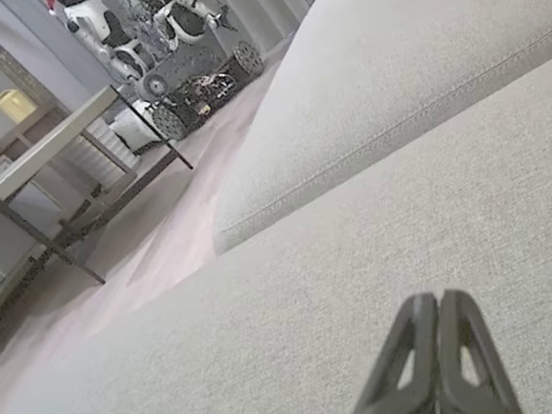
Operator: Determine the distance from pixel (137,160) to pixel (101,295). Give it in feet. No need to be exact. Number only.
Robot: 6
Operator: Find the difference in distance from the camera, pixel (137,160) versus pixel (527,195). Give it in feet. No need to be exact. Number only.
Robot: 12
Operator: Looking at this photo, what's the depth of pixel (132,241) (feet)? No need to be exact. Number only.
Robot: 8
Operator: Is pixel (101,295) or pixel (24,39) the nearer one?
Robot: pixel (101,295)
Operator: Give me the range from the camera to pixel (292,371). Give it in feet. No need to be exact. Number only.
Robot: 1
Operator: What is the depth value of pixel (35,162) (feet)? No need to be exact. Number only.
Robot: 8
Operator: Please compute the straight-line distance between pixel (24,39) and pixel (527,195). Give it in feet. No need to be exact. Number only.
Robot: 14
